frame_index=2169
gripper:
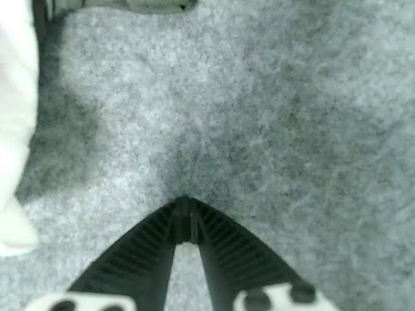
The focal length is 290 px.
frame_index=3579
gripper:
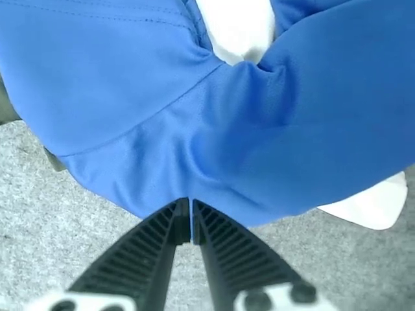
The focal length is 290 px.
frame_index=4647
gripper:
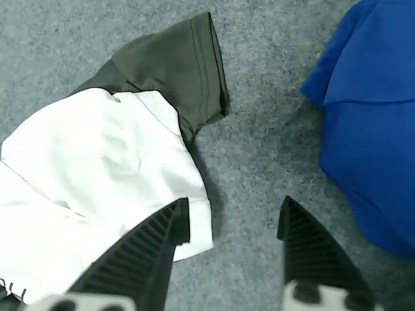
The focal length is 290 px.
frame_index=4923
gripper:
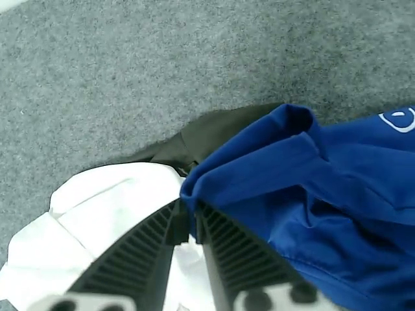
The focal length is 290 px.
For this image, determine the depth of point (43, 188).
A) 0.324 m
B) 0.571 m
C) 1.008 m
A
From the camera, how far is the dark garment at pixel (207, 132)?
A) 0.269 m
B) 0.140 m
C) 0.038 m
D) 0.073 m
A
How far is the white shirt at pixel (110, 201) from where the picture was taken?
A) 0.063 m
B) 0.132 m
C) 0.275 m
C
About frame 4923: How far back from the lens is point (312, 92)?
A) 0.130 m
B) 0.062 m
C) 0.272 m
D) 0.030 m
C
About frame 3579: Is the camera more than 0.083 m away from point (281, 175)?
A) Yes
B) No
A
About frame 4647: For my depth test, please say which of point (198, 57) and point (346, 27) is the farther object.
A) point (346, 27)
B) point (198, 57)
B
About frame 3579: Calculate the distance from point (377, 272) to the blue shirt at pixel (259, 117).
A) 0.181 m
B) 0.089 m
A
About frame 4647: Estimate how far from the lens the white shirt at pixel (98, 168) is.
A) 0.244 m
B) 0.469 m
A
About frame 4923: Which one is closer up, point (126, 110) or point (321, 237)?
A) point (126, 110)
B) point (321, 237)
B
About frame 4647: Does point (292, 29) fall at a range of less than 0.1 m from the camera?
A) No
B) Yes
A
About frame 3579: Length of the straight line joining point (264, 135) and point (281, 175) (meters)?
0.020 m
